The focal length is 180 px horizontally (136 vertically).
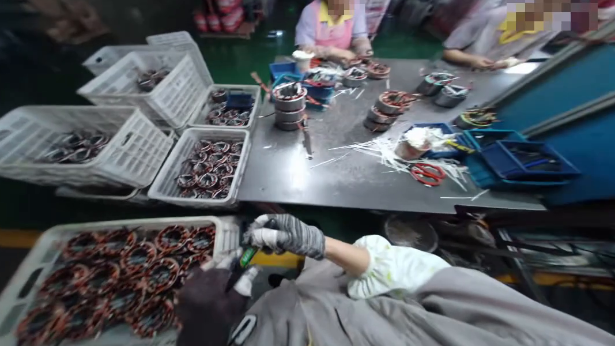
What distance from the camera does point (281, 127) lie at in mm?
739

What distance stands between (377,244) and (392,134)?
27.74 inches

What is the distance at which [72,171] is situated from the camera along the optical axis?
1.955 ft

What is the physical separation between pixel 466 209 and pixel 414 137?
2.428 feet

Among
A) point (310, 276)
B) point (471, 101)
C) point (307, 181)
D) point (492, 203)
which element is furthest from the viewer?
point (471, 101)

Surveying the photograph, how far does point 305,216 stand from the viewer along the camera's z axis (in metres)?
1.216

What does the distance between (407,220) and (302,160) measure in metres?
0.974

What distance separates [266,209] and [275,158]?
14.37 inches

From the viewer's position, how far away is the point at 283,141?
28.75 inches

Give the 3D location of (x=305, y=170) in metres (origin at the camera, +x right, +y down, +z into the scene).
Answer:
(-0.011, -0.015, 0.681)

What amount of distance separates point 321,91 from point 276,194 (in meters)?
0.561

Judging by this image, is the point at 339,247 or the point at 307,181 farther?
the point at 307,181

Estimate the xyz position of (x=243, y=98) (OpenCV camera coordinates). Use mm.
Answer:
(-493, -764, 1297)

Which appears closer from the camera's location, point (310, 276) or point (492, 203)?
point (310, 276)

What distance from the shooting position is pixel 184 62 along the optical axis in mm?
962

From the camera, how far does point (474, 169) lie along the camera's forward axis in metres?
0.798

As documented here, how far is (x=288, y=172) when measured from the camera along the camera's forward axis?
66.8cm

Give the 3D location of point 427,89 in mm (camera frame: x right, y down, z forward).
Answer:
(591, -559, 976)

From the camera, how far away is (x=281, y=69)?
0.917 m

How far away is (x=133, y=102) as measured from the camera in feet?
2.762

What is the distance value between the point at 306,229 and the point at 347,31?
152.3 cm

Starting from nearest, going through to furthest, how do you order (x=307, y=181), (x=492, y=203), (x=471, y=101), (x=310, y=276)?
1. (x=310, y=276)
2. (x=307, y=181)
3. (x=492, y=203)
4. (x=471, y=101)

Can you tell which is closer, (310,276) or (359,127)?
(310,276)
